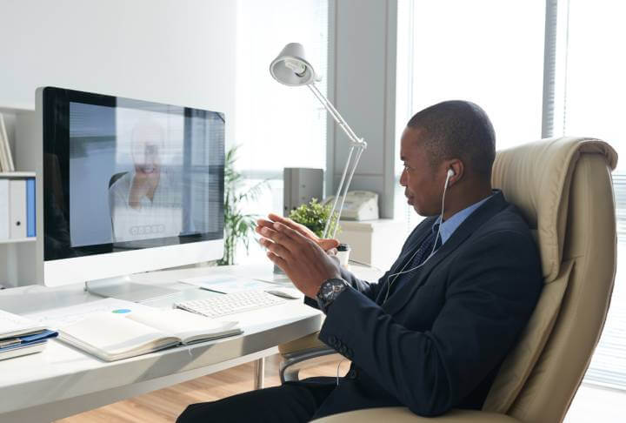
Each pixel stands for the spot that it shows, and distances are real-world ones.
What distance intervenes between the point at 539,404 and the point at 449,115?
2.15ft

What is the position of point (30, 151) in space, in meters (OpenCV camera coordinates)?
(-1.61, -0.35, 3.41)

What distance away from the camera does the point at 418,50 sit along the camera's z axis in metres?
4.04

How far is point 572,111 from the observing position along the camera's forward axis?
3.45 metres

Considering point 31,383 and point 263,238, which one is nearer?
point 31,383

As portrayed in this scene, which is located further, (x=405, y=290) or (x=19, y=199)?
(x=19, y=199)

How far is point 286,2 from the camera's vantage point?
4.70 meters

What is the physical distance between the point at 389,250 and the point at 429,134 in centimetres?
242

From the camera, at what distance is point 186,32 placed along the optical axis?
4.57 metres

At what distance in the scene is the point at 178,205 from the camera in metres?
1.95

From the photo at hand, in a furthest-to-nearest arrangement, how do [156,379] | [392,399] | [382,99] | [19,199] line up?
1. [382,99]
2. [19,199]
3. [156,379]
4. [392,399]

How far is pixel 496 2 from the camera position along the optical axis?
144 inches

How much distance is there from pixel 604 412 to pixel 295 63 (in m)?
2.35

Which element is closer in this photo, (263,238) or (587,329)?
(587,329)

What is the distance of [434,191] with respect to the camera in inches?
56.8

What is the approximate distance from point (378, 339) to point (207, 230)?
3.39 ft

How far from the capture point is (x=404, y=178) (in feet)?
4.99

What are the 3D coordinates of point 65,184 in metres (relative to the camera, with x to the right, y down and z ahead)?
(-0.66, -0.07, 1.59)

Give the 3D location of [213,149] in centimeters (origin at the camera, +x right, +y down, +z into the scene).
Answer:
(-35, -22, 211)

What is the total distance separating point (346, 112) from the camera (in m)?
4.24

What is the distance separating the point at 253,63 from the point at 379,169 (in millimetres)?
1601

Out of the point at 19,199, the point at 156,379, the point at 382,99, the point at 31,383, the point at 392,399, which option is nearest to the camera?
the point at 31,383

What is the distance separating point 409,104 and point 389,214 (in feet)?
2.50
